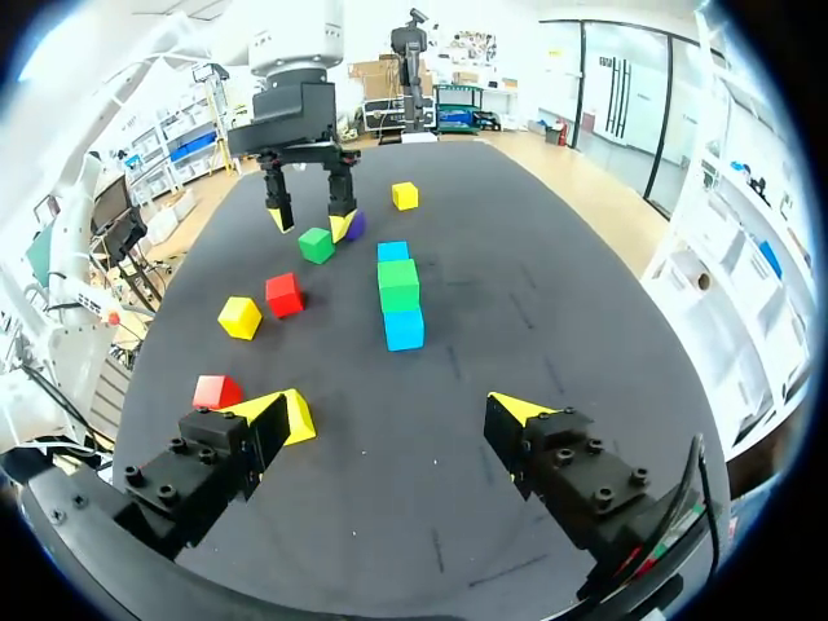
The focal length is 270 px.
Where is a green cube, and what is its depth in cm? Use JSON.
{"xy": [397, 277], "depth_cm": 20.7}
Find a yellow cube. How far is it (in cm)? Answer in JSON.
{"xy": [239, 317], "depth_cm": 22.9}
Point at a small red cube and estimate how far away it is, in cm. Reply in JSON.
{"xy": [282, 294], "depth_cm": 24.7}
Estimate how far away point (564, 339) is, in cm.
22.5
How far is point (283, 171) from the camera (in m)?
0.574
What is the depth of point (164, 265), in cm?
161.2
